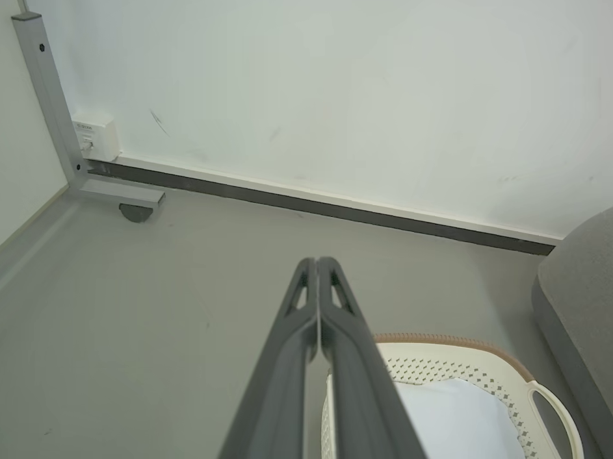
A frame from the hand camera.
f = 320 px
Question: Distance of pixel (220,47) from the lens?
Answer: 24.4 inches

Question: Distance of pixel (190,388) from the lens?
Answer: 18.5 inches

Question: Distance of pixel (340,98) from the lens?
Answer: 26.1 inches

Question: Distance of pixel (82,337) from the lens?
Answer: 19.7 inches

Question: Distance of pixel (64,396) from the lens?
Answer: 17.0 inches

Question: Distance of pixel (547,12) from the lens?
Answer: 21.3 inches

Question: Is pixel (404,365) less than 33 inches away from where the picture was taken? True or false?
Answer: true

